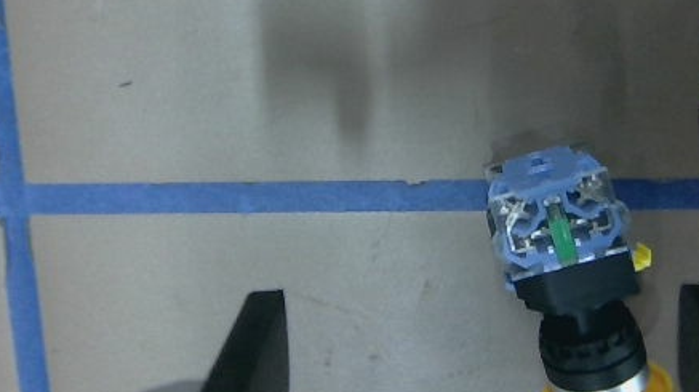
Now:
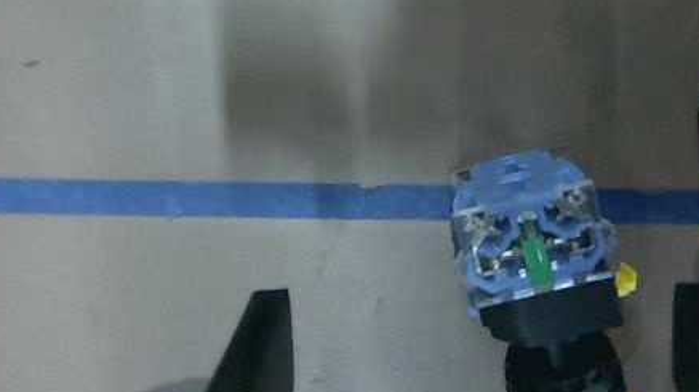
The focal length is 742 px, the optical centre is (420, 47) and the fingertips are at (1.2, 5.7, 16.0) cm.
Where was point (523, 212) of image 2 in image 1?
[549, 196]
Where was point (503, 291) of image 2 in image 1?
[535, 265]
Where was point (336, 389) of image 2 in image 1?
[391, 364]
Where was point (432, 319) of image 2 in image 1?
[474, 298]
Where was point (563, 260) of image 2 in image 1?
[585, 237]
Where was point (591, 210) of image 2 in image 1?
[607, 193]
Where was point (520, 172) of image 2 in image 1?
[545, 164]
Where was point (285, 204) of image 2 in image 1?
[343, 199]
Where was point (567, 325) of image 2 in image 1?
[591, 294]
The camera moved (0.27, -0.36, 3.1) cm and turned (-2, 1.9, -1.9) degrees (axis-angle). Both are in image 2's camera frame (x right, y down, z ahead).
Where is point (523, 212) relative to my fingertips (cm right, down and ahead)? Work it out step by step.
In image 1: (549, 196)
Lens distortion: small
Without the rotation = (549, 196) rotated by (2, -1.9, 1.9) degrees = (519, 172)
Parallax in y = 172 - 212 = -40 px
Pixels from centre = 172 - 47 = 125 px
Depth = (focal length × move down - pixels from centre × move ahead) / parallax = (742 × (-0.36) - 125 × 3.1) / (-40) = (-267.12 - 387.5) / (-40) = -654.62 / (-40) = 16.4 cm
Right of the camera = (x - centre x) × depth / focal length = (523 - 420) × 16.4 / 742 = 2.3 cm
Down from the camera = (y - centre y) × depth / focal length = (212 - 47) × 16.4 / 742 = 3.6 cm
From the fingertips = (right, down, depth) - fingertips = (2.3, 3.6, 16.4) - (1.2, 5.7, 16.0) = (1.1, -2.1, 0.4) cm
Would the fingertips close on that exact spot? no
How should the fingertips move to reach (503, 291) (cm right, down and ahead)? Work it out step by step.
In image 1: (535, 265)
Lens distortion: small
Without the rotation = (535, 265) rotated by (2, -1.9, 1.9) degrees = (502, 239)
Parallax in y = 239 - 291 = -52 px
Pixels from centre = 239 - 47 = 192 px
Depth = (focal length × move down - pixels from centre × move ahead) / parallax = (742 × (-0.36) - 192 × 3.1) / (-52) = (-267.12 - 595.2) / (-52) = -862.32 / (-52) = 16.6 cm
Right of the camera = (x - centre x) × depth / focal length = (503 - 420) × 16.6 / 742 = 1.9 cm
Down from the camera = (y - centre y) × depth / focal length = (291 - 47) × 16.6 / 742 = 5.5 cm
From the fingertips = (right, down, depth) - fingertips = (1.9, 5.5, 16.6) - (1.2, 5.7, 16.0) = (0.7, -0.2, 0.6) cm
Would the fingertips close on that exact spot? maybe
